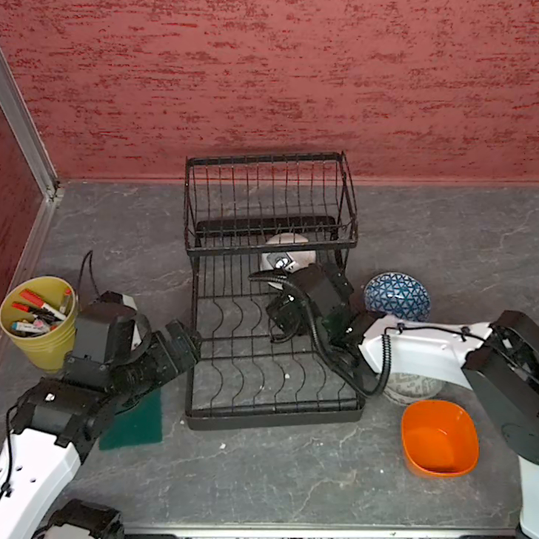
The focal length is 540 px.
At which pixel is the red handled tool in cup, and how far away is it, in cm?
(40, 310), 89.0 cm
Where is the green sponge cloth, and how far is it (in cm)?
(139, 423), 87.8 cm
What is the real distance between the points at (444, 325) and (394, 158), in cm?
66.8
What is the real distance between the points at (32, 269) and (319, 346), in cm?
68.8
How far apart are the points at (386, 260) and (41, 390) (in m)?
0.735
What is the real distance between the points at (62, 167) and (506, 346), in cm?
105.2
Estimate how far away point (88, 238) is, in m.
1.138
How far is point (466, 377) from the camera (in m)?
0.526
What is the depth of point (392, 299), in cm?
98.2
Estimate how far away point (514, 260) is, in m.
1.111
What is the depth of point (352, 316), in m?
0.761
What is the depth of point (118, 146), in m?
1.200
